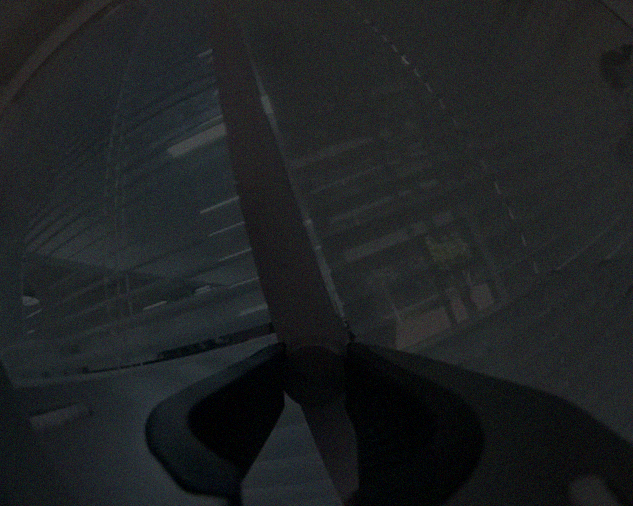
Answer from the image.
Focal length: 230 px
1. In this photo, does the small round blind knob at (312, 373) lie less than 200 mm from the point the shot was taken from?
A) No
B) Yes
B
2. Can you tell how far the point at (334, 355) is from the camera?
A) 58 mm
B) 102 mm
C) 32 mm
B
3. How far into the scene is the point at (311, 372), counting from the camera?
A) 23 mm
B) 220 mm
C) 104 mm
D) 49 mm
C
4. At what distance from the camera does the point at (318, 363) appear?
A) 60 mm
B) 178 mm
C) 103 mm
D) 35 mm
C
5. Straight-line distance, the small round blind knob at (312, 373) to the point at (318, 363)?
6 mm
